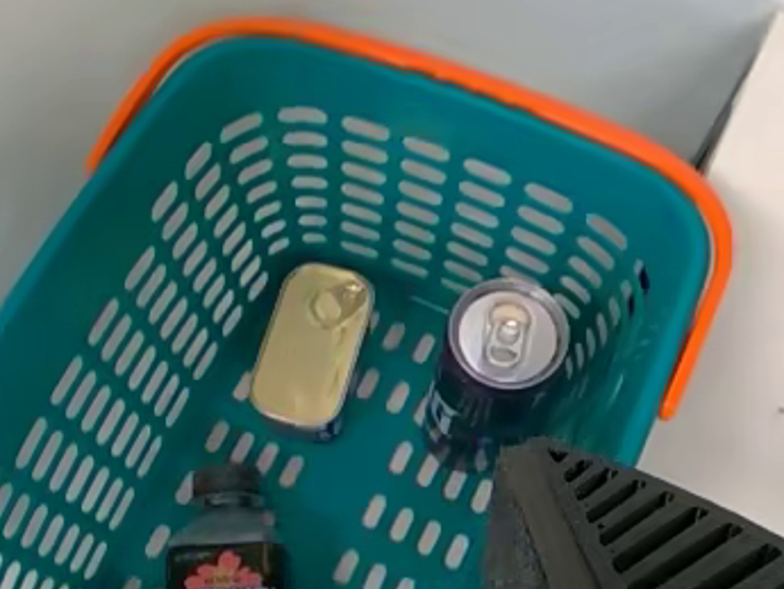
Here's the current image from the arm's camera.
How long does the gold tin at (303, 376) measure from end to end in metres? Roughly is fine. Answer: 0.11
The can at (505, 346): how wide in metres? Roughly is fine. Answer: 0.05
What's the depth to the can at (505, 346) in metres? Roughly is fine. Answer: 0.40
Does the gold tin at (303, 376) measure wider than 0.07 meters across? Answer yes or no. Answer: No.
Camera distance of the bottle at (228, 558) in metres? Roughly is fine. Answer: 0.46
